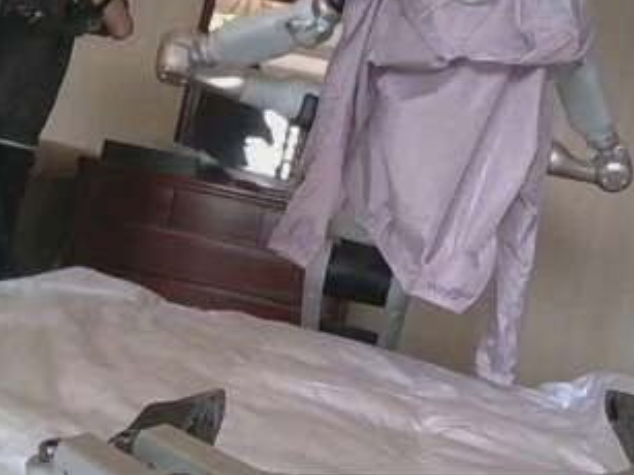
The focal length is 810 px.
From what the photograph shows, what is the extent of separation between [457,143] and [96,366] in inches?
29.28

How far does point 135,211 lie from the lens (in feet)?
10.805

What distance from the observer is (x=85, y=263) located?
3314mm

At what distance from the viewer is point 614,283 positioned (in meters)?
3.575

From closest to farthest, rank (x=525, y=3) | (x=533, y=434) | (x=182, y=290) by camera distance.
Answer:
(x=533, y=434), (x=525, y=3), (x=182, y=290)

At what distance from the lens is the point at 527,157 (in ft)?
4.590

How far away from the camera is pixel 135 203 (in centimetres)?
329.3

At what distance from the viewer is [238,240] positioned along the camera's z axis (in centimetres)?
326.3

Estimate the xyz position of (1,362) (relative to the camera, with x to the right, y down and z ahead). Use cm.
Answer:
(-37.8, 15.0, 100.6)

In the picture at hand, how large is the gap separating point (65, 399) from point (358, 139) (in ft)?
2.648

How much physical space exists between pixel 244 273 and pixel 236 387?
6.965ft

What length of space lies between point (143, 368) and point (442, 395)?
0.522 meters

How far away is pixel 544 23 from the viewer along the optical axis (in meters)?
1.401

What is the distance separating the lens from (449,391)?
1.407 meters

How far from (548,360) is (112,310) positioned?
258.5 centimetres

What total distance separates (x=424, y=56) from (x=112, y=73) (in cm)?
263.8

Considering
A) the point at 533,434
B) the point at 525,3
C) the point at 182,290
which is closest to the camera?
the point at 533,434

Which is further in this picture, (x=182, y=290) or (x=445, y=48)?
(x=182, y=290)

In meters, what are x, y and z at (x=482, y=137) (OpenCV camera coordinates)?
(0.298, -0.180, 1.434)

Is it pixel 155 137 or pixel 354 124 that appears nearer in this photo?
pixel 354 124

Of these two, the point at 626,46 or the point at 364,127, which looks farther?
the point at 626,46

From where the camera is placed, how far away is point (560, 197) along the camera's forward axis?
3634 mm

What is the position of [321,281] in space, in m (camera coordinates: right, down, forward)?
(0.014, 0.112, 2.059)
